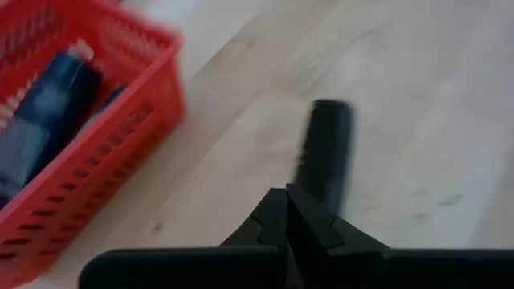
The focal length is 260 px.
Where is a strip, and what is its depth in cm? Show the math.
Position in the image: (326, 152)
Opposite edges: (302, 151), (349, 159)
Size in the image = sqrt((349 - 302)^2 + (159 - 151)^2) = 48 px
Physical size ≈ 2.6 cm
Depth = focal length * physical size / size in the image = 260 * 2.6 / 48 = 14.1 cm
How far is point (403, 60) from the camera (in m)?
0.174
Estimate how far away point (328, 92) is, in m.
0.169
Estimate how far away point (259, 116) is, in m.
0.167
